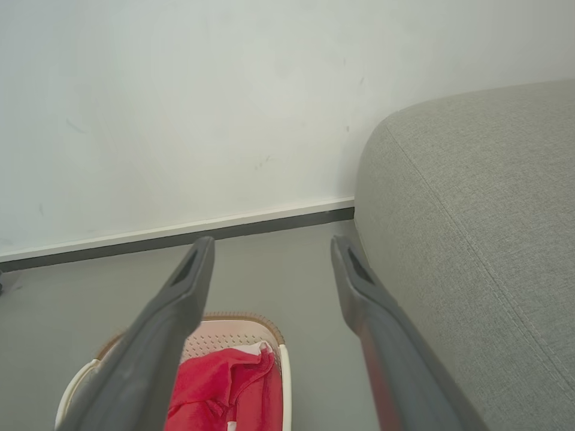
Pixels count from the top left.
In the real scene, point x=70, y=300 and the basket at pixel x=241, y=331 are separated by 0.538 metres, point to point.
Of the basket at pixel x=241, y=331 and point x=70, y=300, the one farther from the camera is point x=70, y=300.
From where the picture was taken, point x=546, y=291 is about 0.217 metres away.
